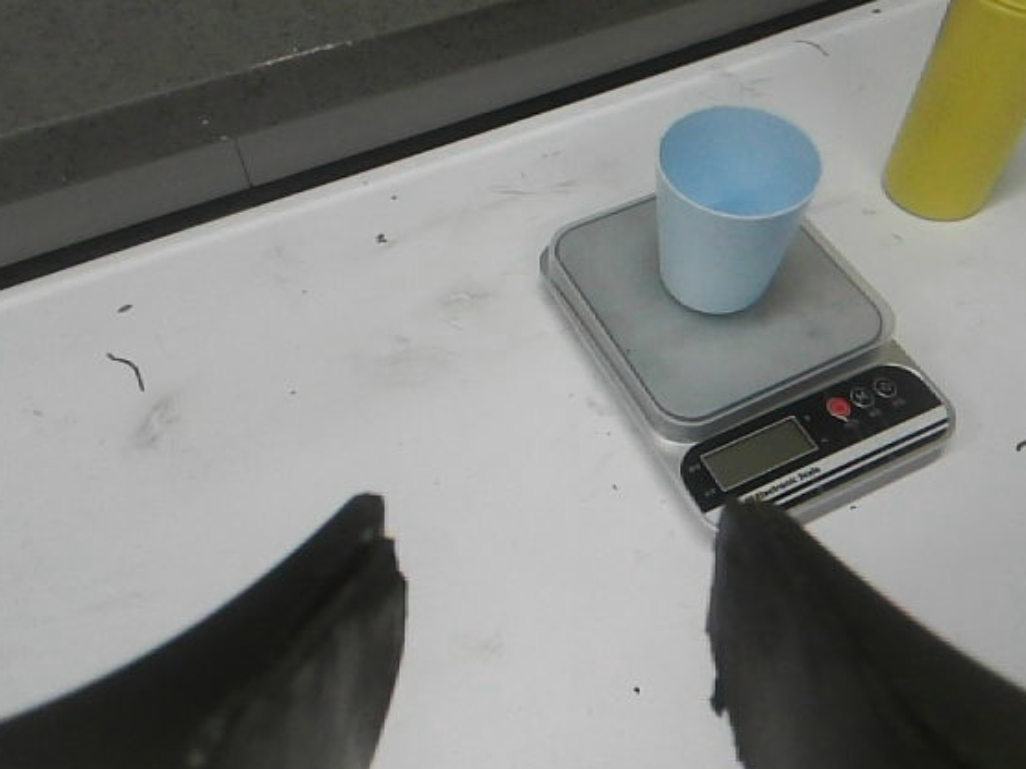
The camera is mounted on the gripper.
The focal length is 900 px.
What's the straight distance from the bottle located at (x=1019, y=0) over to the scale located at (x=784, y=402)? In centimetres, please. 22.4 centimetres.
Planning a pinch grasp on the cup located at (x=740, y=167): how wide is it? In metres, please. 0.066 metres.
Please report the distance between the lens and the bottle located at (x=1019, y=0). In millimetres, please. 442 millimetres.
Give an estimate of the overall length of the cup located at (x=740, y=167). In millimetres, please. 97 millimetres.
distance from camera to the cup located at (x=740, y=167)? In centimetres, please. 44.3 centimetres.
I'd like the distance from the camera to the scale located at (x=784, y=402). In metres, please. 0.449 metres.
